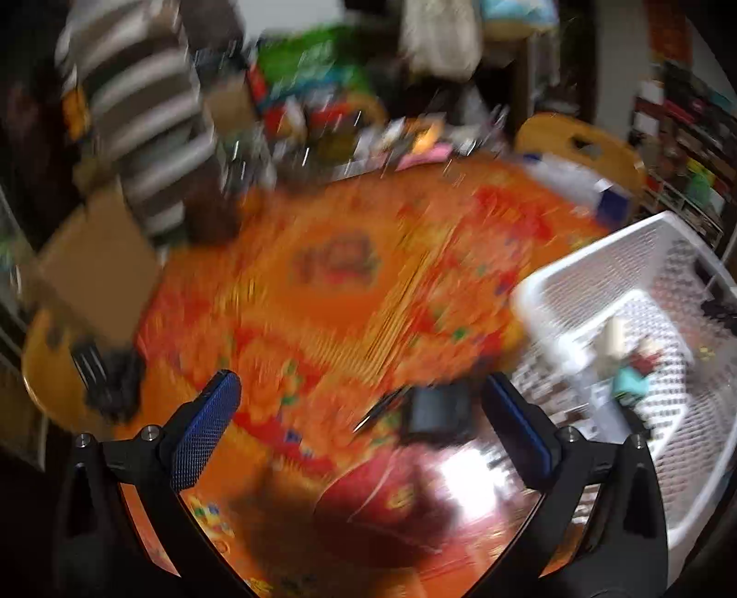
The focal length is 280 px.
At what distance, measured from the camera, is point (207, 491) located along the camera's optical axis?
19.9 cm

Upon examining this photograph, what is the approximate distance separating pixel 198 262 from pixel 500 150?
2.460 feet

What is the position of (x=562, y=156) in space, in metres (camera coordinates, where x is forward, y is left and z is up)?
(0.590, -0.573, 0.384)

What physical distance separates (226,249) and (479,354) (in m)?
0.439

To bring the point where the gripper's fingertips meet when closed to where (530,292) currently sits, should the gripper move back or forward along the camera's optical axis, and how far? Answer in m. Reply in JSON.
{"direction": "forward", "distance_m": 0.020}

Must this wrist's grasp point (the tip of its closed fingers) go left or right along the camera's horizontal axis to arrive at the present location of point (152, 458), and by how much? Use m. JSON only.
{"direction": "left", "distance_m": 0.056}

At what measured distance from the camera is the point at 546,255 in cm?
34.1

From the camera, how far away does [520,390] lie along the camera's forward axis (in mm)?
186

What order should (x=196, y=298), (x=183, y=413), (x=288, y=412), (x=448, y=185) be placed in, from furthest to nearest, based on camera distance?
(x=448, y=185) > (x=196, y=298) > (x=288, y=412) > (x=183, y=413)

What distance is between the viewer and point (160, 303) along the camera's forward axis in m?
0.400

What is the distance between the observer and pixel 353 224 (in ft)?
1.481

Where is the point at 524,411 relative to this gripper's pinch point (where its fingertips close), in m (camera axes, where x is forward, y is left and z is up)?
(-0.056, -0.053, -0.005)

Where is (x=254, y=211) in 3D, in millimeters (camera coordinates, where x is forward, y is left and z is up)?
(520, 212, 157)

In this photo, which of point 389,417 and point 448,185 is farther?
point 448,185

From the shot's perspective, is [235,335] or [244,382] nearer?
[244,382]

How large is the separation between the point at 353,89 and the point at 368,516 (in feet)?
3.931

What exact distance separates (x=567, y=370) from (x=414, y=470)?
0.513 feet

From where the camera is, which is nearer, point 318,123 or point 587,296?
point 587,296

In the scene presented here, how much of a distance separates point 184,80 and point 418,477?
0.717 metres

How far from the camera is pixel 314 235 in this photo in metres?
0.448

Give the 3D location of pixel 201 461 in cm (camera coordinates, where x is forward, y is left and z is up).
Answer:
(6.9, 5.3, -5.6)

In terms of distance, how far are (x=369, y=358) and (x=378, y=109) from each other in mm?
965

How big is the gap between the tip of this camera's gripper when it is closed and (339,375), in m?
0.158

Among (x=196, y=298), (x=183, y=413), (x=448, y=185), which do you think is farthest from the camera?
(x=448, y=185)

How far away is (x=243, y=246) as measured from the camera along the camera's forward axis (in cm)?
46.2

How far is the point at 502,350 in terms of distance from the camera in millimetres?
264

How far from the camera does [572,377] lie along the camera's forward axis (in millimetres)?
110
